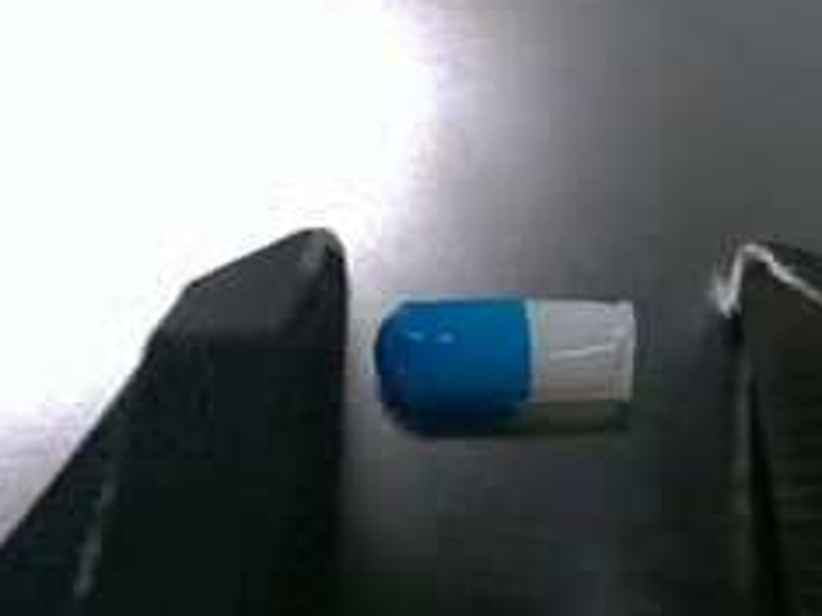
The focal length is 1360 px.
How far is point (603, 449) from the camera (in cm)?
10.1
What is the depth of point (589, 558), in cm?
9.8
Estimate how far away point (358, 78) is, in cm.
10.9
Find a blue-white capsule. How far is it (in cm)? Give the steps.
Position in the image: (508, 358)
Endpoints: (379, 358), (631, 358)
Size in the image = 631 - 379 = 252 px
Real size: about 1.9 cm
Distance = focal length * real size / size in the image = 1360 * 1.9 / 252 = 10.3 cm
